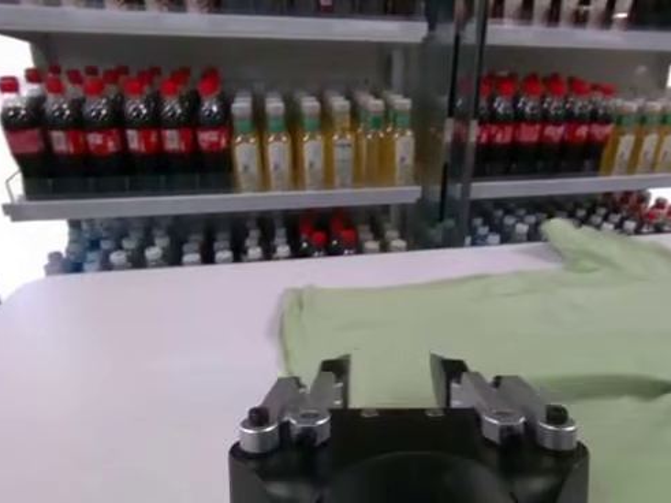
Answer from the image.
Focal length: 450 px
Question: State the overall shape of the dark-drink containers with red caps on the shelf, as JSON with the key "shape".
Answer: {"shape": "bottle-shaped, roughly cylindrical with a narrow neck"}

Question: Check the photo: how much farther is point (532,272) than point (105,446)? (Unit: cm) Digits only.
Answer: 21

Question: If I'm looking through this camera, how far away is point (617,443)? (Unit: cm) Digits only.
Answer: 29

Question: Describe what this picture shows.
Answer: A robot gripper faces a white table with a light green cloth on it, in front of shelves stocked with rows of bottled drinks.

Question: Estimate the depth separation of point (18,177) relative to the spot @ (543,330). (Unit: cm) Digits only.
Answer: 57

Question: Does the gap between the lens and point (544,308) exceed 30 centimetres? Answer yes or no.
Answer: Yes

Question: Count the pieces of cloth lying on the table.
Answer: There is one piece of cloth on the table.

